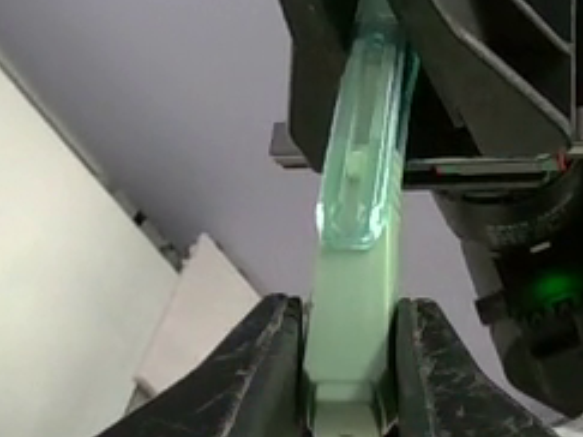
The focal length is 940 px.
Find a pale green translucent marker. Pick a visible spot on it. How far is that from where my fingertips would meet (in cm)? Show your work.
Where the fingertips would meet: at (348, 313), depth ≈ 14.9 cm
Pale green translucent marker: at (361, 186), depth ≈ 14.8 cm
Forward = object depth - fingertip depth = 14.8 - 14.9 = -0.1 cm
Right of the fingertips ≈ 0.2 cm
Down from the fingertips ≈ -2.0 cm
Distance = sqrt(forward^2 + right^2 + down^2) = sqrt((-0.1)^2 + 0.2^2 + (-2.0)^2) = 2.0 cm
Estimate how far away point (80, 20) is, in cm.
63.9
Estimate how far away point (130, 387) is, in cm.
53.5
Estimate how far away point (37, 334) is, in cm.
48.8
